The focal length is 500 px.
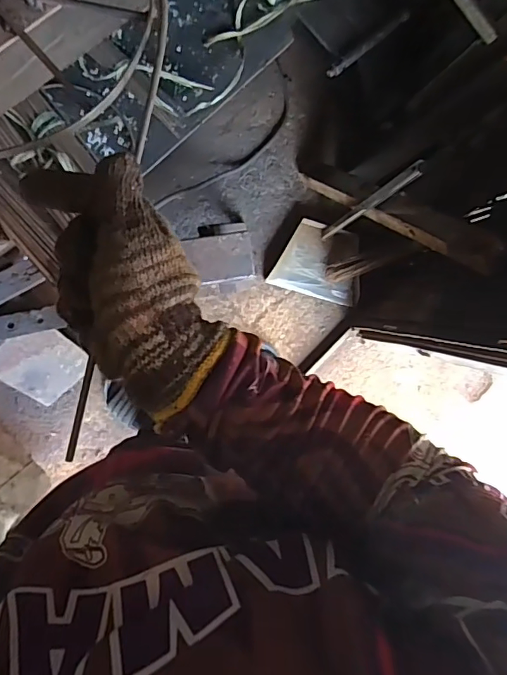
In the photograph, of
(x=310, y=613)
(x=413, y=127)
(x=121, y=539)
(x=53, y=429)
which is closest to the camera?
(x=310, y=613)

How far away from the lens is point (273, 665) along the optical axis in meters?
0.20

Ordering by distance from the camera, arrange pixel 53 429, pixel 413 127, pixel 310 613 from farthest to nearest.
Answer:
pixel 53 429
pixel 413 127
pixel 310 613

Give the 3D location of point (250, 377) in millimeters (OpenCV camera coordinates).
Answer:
(-2, 24, 309)

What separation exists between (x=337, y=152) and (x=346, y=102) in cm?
12.8

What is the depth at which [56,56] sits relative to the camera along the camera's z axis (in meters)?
0.45

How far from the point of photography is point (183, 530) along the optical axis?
12.44 inches

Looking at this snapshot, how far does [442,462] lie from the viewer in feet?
1.06

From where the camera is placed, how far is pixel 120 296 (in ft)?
0.93

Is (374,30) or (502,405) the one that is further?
(502,405)

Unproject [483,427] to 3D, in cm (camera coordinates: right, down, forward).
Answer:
(63.1, 24.2, 139.9)

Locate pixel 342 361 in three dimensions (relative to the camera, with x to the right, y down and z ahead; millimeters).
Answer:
(234, 60, 1331)

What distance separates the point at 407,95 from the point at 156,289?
117.6cm

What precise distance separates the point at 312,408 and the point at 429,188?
0.87 m

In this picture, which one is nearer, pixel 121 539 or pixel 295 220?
pixel 121 539

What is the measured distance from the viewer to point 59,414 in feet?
4.11

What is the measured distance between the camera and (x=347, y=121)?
4.159 feet

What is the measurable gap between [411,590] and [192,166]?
1160 mm

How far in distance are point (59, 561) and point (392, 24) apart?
997 mm

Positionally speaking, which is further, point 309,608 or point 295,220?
point 295,220

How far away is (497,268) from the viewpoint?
81.6cm

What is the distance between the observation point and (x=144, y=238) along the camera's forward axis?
11.31 inches

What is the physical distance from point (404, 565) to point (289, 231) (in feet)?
3.50
